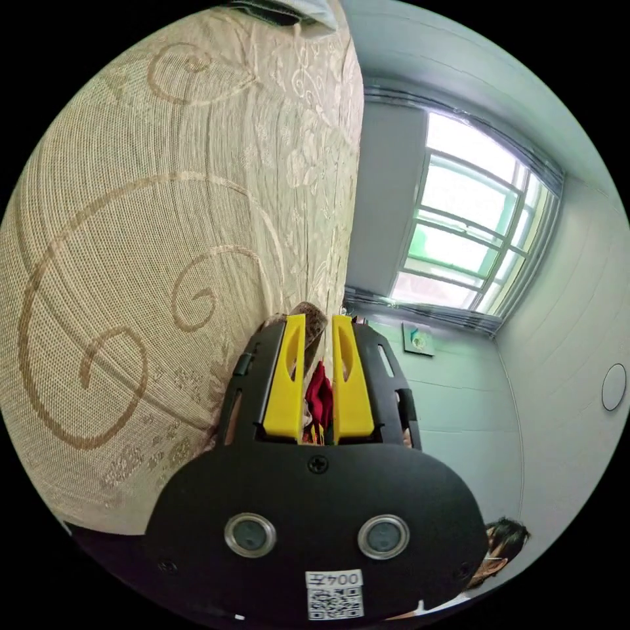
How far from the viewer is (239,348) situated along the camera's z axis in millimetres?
231

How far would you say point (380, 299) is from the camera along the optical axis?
271.4 centimetres

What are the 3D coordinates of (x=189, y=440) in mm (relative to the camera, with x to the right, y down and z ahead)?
(-137, 125, 145)

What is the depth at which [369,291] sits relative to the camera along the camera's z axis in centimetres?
274.3

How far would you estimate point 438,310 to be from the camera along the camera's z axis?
260.0 cm

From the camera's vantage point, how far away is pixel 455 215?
1753 millimetres

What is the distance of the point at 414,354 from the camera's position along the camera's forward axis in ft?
7.941

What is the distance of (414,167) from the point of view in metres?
1.457

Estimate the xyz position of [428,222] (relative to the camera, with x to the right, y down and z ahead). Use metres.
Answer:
(1.387, -1.255, 1.912)

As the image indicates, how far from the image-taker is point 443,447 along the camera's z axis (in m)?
1.499

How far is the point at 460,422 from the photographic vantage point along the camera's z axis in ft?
5.502
